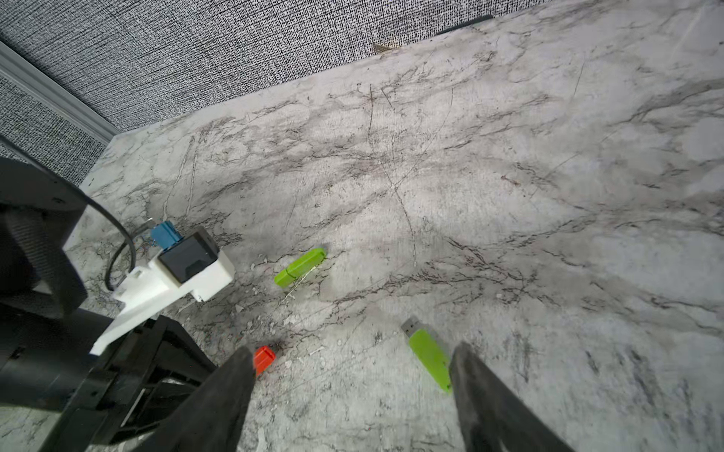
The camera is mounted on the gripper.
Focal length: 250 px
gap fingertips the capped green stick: 197mm
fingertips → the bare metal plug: 151mm
